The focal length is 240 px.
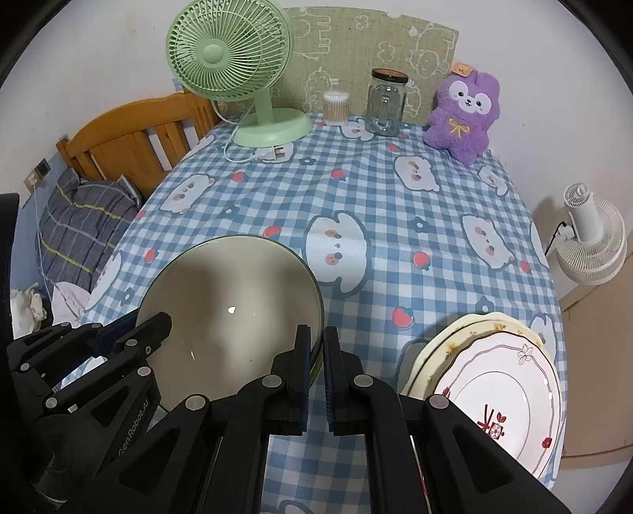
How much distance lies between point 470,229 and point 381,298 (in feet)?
0.622

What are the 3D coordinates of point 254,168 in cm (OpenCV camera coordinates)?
(-10.1, -17.6, 37.8)

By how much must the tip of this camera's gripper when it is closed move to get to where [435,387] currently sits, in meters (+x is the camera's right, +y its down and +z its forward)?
(0.091, 0.051, 0.024)

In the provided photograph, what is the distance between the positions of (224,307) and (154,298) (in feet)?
0.184

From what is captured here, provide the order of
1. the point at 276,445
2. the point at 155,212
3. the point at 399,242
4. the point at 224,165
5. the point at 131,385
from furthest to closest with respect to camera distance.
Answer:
the point at 224,165, the point at 155,212, the point at 399,242, the point at 276,445, the point at 131,385

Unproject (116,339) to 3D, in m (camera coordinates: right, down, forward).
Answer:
(-0.124, 0.042, 0.111)

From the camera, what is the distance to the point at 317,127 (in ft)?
1.475

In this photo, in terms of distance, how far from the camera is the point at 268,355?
167 millimetres

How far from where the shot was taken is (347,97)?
0.402 meters

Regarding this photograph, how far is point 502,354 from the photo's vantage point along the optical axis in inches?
6.63

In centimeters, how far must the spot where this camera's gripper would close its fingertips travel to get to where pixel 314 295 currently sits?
2.4

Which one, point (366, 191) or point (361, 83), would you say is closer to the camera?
point (366, 191)

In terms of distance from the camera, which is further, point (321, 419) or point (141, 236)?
point (141, 236)

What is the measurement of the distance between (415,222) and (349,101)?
31.5cm

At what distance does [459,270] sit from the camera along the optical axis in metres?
0.266

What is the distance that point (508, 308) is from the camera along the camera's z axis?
9.14 inches

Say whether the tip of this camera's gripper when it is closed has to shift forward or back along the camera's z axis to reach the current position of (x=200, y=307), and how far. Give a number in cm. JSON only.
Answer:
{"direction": "forward", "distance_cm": 4.4}

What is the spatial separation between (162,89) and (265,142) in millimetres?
425

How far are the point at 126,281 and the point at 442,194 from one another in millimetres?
495

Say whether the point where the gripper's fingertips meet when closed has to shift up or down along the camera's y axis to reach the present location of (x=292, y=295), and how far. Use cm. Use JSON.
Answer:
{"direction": "up", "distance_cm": 2.1}

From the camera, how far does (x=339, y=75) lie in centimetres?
40.7

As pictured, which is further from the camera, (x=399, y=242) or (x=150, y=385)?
(x=399, y=242)

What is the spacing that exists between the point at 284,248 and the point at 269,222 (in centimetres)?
16.8

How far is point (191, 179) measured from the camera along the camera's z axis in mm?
371

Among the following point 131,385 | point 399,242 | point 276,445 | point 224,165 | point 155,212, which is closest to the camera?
point 131,385

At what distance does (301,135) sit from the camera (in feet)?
1.407

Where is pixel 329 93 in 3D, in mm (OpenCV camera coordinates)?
(31, -369, 406)
